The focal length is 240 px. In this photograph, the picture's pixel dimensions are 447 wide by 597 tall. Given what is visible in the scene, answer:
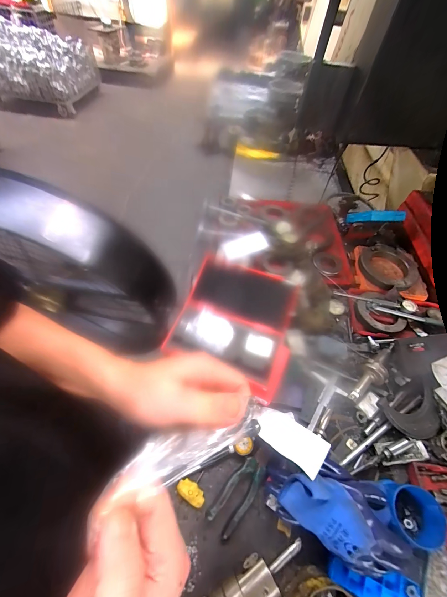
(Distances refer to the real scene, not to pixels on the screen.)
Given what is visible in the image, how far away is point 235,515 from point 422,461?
0.392m

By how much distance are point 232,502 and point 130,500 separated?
1.286ft

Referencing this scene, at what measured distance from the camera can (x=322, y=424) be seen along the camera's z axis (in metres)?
0.524

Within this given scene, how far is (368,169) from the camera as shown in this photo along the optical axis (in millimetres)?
1430

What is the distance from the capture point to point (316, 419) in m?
0.537

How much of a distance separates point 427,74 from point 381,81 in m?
0.119

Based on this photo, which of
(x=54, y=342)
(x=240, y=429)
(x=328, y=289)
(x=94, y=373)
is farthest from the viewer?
(x=328, y=289)

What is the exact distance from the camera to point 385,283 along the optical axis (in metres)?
0.712

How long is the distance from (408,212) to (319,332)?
58.2 cm

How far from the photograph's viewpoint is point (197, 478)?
0.470 m

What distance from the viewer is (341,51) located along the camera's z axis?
177.5 cm

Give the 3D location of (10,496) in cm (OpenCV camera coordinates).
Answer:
(-16.5, 15.4, 18.7)

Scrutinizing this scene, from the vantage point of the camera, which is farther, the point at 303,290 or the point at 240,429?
the point at 303,290

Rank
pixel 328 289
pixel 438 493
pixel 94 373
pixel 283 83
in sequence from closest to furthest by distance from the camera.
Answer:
1. pixel 94 373
2. pixel 438 493
3. pixel 328 289
4. pixel 283 83

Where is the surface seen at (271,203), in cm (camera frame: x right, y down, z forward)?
(19.3, -38.0, 98.4)

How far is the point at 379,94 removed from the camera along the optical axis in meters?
0.788

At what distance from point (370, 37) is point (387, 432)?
1074 millimetres

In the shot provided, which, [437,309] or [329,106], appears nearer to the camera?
[437,309]

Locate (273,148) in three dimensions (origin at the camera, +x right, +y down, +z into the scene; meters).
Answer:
(0.500, -1.502, 2.463)

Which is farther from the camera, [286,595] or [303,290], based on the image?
[303,290]

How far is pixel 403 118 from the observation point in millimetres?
845

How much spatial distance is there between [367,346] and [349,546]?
0.426 meters

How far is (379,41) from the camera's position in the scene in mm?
711
